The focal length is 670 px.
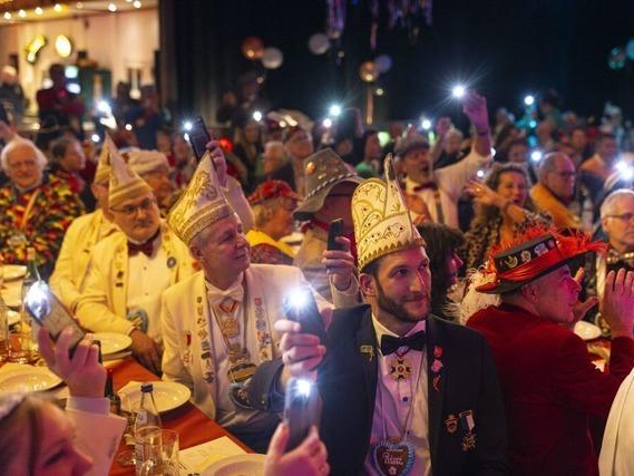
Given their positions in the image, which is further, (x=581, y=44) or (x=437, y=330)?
(x=581, y=44)

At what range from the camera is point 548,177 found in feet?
19.5

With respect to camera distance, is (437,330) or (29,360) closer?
(437,330)

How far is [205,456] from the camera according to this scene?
2483 millimetres

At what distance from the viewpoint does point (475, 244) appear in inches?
203

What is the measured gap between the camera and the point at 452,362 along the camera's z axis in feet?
7.80

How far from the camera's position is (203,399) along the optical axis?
3223mm

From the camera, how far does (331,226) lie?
2002 millimetres

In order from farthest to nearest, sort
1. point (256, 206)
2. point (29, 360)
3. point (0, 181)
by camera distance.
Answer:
point (0, 181), point (256, 206), point (29, 360)

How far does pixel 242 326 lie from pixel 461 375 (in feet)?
4.11

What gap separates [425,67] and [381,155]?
32.6 ft

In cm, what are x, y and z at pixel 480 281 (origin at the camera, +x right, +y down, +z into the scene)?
(73, 19, 297)

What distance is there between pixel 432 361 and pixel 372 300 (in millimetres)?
309

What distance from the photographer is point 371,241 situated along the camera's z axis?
2.43 meters

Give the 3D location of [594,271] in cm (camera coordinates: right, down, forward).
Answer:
(186, 22, 447)

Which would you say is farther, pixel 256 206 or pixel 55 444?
pixel 256 206

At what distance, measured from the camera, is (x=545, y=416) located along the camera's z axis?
258 centimetres

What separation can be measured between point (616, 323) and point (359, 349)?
116cm

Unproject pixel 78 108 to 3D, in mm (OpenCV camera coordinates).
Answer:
(-4060, -2201, 11465)

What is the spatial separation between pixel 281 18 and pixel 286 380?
15.6 m

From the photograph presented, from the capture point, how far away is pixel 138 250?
424 centimetres

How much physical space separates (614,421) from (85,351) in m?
1.78

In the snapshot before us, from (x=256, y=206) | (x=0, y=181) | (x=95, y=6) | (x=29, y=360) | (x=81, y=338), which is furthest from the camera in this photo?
(x=95, y=6)
